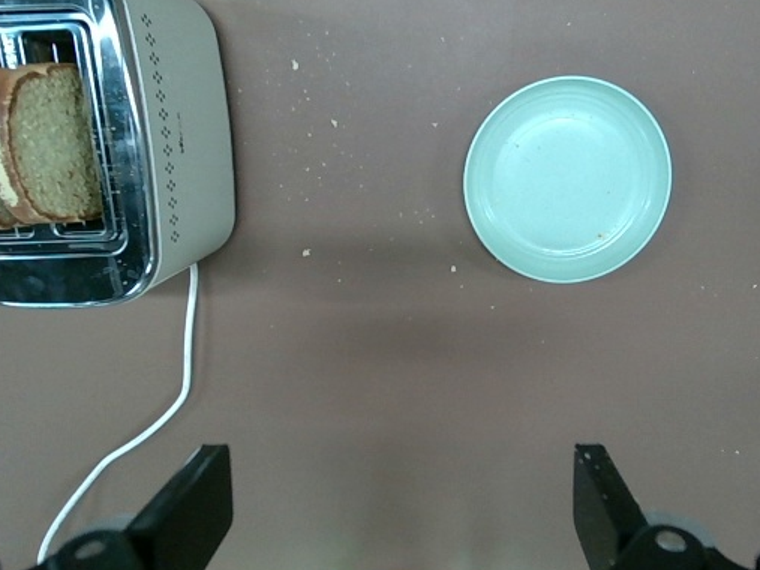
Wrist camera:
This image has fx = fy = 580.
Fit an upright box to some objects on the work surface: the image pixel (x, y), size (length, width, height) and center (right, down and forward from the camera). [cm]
mint green plate: [565, 180]; [19.3, 19.2, 1.7]; [18.1, -9.8, 54.6] cm

